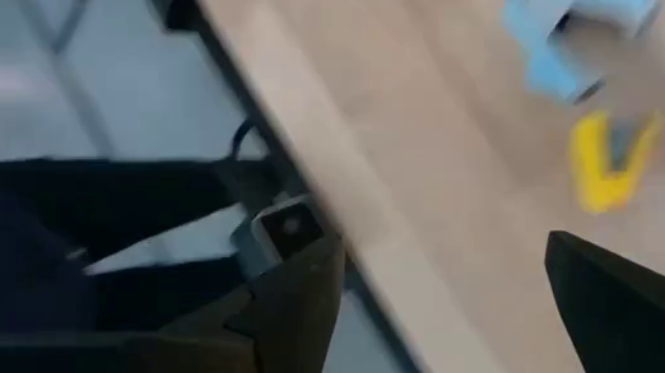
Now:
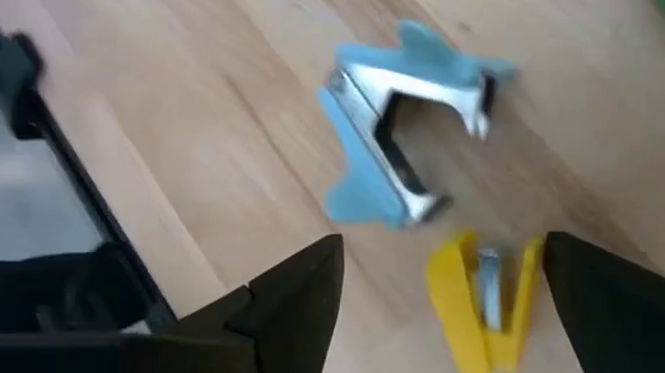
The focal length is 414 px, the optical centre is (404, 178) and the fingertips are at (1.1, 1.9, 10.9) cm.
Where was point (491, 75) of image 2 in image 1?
out of view
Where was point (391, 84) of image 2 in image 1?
out of view
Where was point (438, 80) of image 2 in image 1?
out of view
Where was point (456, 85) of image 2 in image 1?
[638, 1]
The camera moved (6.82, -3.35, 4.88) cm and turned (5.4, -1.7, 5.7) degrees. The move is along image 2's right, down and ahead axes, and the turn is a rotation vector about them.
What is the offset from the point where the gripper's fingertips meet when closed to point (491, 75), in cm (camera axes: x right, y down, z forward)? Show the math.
Same point in image 1: out of view, so can't triangulate
Estimated depth: about 9.3 cm
Right of the camera = (x - centre x) * depth / focal length = (491 - 404) * 9.3 / 414 = 2.0 cm
Down from the camera = (y - centre y) * depth / focal length = (75 - 178) * 9.3 / 414 = -2.3 cm
Offset = (right, down, depth) - fingertips = (2.0, -2.3, 9.3) - (1.1, 1.9, 10.9) = (0.9, -4.2, -1.6) cm
If I closed now, would that point be between the fingertips? no
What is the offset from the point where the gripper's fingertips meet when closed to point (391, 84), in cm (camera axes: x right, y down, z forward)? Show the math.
Same point in image 1: out of view, so can't triangulate
Estimated depth: about 10.8 cm
Right of the camera = (x - centre x) * depth / focal length = (391 - 404) * 10.8 / 414 = -0.3 cm
Down from the camera = (y - centre y) * depth / focal length = (84 - 178) * 10.8 / 414 = -2.5 cm
Offset = (right, down, depth) - fingertips = (-0.3, -2.5, 10.8) - (1.1, 1.9, 10.9) = (-1.4, -4.4, -0.1) cm
If I closed now, would that point be between the fingertips? no
